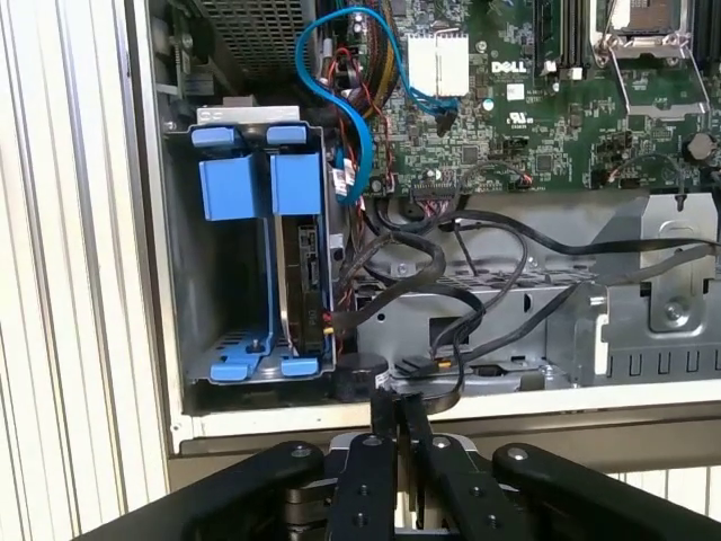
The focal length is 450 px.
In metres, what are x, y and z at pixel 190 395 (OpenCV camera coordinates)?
(-0.075, 0.053, 0.198)

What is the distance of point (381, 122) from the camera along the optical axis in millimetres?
327

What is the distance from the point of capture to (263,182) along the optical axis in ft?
0.683

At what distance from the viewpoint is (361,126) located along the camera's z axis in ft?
0.740

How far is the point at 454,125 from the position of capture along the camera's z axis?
0.331m

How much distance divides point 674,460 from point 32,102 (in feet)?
1.520

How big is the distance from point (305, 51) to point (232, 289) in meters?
0.156

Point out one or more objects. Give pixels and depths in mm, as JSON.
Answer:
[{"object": "disk", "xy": [302, 276], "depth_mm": 205}]

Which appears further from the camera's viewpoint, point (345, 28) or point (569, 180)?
point (569, 180)

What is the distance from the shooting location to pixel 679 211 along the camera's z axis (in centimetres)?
26.8

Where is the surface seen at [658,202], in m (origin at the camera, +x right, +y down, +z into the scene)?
(0.181, -0.045, 0.267)

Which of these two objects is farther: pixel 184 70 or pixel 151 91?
pixel 184 70

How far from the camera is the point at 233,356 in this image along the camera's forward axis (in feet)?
0.727

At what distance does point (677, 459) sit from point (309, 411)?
0.581 ft

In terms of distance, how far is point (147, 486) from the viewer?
0.358 metres

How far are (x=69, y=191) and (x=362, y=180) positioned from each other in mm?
241

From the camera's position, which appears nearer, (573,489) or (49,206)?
(573,489)

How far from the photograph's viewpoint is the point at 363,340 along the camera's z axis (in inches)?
10.39
